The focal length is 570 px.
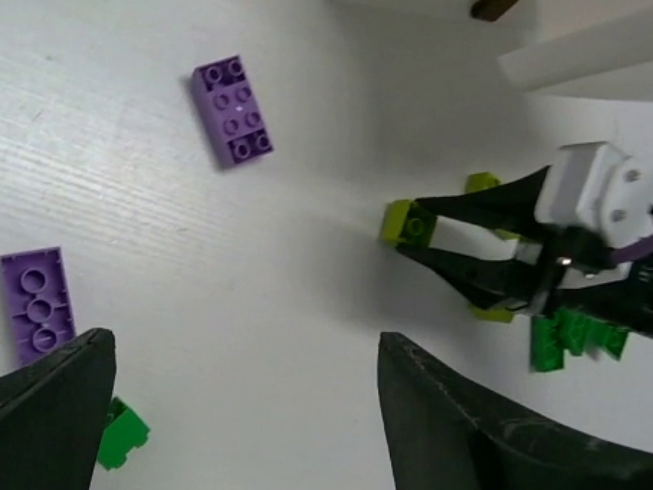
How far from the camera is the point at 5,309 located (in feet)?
0.954

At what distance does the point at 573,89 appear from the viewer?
0.300 metres

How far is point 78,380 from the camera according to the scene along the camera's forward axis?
4.48 inches

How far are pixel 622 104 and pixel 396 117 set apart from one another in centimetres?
30.5

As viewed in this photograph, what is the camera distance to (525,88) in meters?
0.296

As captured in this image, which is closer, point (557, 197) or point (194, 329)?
point (557, 197)

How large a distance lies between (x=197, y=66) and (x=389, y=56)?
168mm

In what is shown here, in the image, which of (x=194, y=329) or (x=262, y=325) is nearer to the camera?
(x=194, y=329)

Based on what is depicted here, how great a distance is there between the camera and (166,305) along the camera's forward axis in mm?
343

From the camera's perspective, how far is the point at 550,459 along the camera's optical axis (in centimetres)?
6.8

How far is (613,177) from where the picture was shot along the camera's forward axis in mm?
288

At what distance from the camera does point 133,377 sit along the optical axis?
12.98 inches

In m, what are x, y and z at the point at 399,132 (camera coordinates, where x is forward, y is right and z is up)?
(0.451, 0.055, 0.086)

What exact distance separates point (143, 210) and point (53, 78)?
89mm

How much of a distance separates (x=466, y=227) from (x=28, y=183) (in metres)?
0.341

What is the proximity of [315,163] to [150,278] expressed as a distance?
145mm

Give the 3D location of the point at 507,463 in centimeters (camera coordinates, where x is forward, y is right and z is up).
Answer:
(7.2, 2.3, -2.7)

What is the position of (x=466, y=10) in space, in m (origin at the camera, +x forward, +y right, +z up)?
(0.467, 0.108, 0.183)

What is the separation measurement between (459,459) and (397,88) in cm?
39.6

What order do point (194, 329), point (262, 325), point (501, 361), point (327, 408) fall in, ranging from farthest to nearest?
1. point (501, 361)
2. point (327, 408)
3. point (262, 325)
4. point (194, 329)

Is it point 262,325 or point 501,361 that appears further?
point 501,361

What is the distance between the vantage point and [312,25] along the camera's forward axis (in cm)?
40.9

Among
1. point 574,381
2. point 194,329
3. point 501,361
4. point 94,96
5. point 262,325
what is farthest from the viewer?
point 574,381
